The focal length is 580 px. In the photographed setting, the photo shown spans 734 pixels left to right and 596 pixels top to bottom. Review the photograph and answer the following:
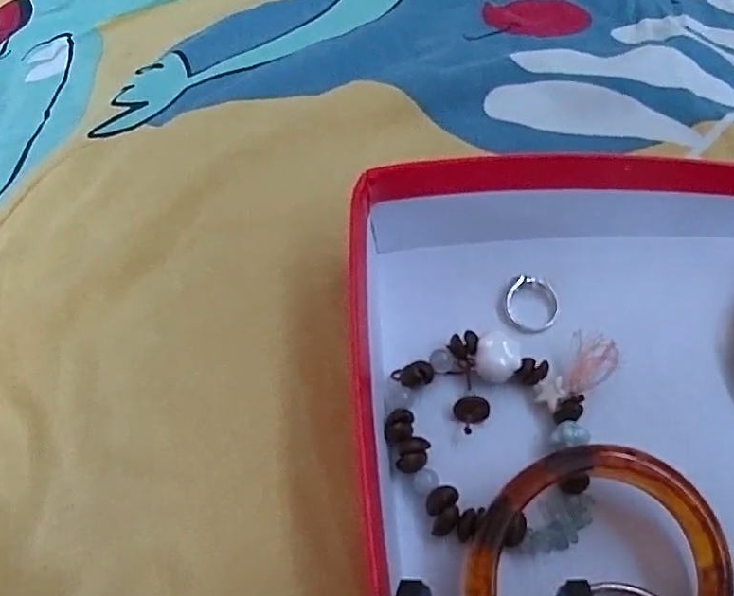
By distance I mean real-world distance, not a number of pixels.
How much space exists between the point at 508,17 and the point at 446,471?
0.893ft

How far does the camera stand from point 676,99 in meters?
0.243

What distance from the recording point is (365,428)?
14.1cm

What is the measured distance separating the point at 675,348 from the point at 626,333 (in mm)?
18

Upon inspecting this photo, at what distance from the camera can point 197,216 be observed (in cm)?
23.8

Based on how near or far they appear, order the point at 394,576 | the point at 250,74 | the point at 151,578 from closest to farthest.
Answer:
the point at 394,576 < the point at 151,578 < the point at 250,74

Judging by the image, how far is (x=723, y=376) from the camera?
16.9cm

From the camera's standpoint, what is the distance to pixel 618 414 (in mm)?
167

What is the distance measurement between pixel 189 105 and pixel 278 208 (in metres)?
0.110

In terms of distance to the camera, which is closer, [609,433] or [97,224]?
[609,433]

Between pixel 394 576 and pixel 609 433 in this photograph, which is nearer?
pixel 394 576

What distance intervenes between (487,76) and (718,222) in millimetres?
127

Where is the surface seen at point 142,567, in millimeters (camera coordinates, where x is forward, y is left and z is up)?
(160, 74, -78)

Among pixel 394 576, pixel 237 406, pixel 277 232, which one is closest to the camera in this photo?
pixel 394 576

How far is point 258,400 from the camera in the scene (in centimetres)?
18.5

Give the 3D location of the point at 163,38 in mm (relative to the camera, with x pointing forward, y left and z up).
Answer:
(356, 145, 183)

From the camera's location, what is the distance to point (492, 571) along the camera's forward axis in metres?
0.133

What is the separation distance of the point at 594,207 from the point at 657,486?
3.99 inches

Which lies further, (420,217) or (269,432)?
(420,217)

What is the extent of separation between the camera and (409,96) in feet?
0.842

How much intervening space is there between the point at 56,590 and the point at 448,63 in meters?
0.278

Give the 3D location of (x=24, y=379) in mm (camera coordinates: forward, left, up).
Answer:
(212, 144, -23)

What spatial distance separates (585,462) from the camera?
0.145 m
